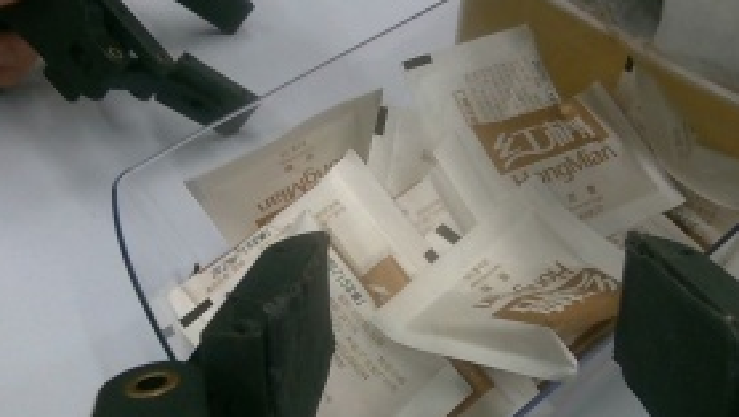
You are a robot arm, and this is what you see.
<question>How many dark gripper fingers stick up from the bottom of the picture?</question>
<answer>There are two dark gripper fingers.</answer>
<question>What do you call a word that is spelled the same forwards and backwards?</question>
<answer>A word that reads the same in both directions is called a palindrome.</answer>
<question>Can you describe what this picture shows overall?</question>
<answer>A clear container holds a loose pile of white and brown paper packets printed with writing. Two dark gripper fingers reach in from the bottom of the view, and more dark mechanical parts are at the top left. The surface around the container is pale.</answer>
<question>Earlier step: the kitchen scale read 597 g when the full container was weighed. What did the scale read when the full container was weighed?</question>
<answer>The scale read 597 g.</answer>
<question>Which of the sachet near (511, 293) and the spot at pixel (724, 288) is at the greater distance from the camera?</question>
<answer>That would be the sachet near (511, 293).</answer>
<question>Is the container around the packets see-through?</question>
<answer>Yes, it is.</answer>
